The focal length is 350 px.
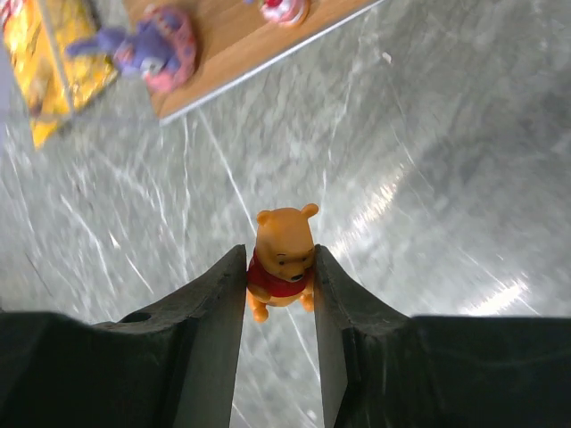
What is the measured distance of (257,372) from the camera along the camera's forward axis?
9.7cm

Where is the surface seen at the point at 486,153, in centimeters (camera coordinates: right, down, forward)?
(11.0, -3.3, 19.7)

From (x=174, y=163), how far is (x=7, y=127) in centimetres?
37.2

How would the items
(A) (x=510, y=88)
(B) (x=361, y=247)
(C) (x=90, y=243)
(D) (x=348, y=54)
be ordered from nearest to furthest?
1. (A) (x=510, y=88)
2. (D) (x=348, y=54)
3. (B) (x=361, y=247)
4. (C) (x=90, y=243)

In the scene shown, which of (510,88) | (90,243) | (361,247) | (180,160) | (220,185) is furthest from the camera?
(90,243)

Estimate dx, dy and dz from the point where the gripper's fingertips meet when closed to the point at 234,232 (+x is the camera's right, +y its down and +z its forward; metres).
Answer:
(-0.047, -0.001, 0.163)

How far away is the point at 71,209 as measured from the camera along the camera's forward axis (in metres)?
0.464

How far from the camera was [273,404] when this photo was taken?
32.9cm

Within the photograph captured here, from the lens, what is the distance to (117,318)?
0.455 m

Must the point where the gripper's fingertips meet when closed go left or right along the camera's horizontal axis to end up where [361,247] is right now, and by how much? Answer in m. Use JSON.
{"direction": "right", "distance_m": 0.055}

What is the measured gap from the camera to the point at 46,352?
0.031 m

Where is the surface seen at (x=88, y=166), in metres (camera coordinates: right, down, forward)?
(-0.246, -0.056, 0.419)

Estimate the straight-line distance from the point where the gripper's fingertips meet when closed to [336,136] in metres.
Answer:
0.123

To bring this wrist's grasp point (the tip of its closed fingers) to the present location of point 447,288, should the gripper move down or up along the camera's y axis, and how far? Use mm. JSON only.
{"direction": "down", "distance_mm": 30}

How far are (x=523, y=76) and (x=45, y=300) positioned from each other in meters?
0.688

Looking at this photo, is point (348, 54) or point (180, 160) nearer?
point (348, 54)

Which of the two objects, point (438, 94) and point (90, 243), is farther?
point (90, 243)

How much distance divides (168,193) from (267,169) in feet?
0.417

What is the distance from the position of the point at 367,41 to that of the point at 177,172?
0.209m

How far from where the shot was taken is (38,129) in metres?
0.408

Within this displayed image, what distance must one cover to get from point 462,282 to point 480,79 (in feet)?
0.392

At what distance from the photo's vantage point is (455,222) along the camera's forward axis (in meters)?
0.212

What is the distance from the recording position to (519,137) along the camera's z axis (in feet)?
0.613

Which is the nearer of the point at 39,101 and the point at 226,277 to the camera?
the point at 226,277

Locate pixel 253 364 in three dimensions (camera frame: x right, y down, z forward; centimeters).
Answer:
(-1.0, 3.9, 9.0)

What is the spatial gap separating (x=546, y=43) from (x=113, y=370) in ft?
0.738

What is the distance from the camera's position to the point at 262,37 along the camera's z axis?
244mm
